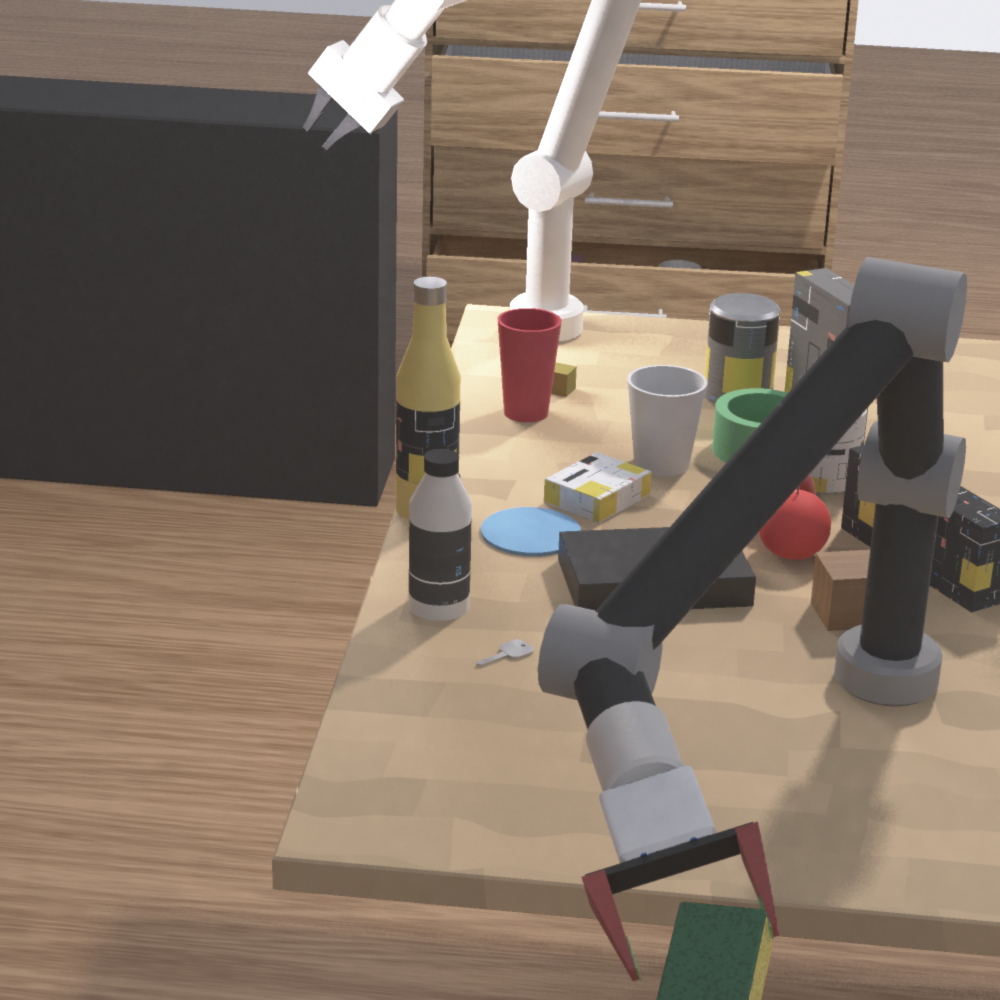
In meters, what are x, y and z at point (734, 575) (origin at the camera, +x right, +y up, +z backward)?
(0.208, -0.067, -1.962)

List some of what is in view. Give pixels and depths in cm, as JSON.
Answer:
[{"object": "coaster", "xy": [526, 530], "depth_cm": 208.7}, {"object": "bottle", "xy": [425, 391], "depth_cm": 204.5}]

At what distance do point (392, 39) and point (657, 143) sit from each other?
1.24 meters

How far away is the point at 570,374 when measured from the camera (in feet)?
7.80

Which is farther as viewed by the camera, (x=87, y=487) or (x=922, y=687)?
(x=87, y=487)

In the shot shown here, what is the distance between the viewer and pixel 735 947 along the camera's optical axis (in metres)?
1.38

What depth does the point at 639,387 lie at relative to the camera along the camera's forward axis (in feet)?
7.29

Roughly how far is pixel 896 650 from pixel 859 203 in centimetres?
344.7

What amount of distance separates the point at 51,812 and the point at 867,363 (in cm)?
158.9

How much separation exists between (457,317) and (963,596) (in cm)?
193.7

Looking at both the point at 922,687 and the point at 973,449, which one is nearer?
the point at 922,687

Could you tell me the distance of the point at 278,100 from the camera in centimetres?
350.2

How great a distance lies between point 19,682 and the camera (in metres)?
3.13

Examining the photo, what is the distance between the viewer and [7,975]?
2.55 metres

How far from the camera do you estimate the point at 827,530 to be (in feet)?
6.68

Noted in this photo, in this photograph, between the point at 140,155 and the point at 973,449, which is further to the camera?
the point at 140,155

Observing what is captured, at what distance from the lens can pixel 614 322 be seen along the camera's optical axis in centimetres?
257.8

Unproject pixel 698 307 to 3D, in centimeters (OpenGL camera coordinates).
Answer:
(33.8, 32.7, -377.1)
